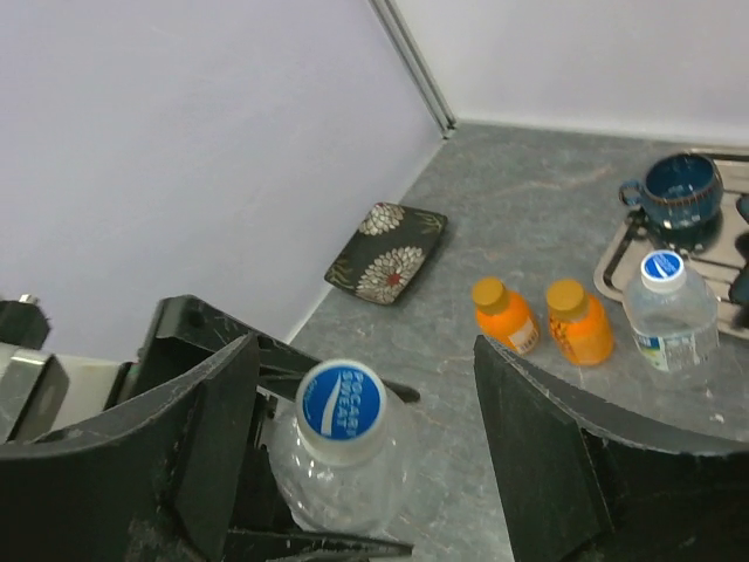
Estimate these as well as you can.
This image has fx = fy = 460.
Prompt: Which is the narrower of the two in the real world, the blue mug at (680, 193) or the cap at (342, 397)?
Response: The cap

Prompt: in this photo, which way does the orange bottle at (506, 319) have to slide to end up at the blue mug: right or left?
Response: Right

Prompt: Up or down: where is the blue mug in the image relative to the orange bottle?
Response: Up

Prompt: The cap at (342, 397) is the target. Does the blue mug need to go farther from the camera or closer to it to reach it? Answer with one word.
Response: Closer

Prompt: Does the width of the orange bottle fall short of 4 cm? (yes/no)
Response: No

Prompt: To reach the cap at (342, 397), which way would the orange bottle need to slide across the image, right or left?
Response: Left

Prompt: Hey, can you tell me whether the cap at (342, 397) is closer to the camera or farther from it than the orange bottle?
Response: Closer

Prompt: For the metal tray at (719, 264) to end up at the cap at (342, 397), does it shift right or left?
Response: Left

